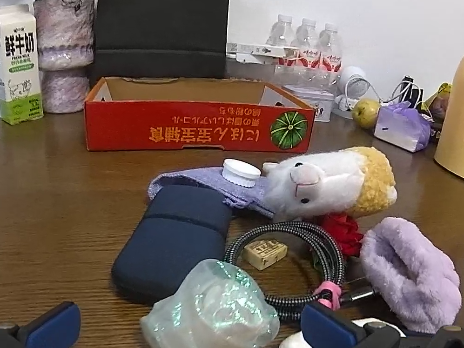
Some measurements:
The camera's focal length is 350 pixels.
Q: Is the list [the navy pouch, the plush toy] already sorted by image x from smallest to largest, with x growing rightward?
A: yes
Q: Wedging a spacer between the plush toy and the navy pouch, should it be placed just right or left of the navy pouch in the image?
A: right
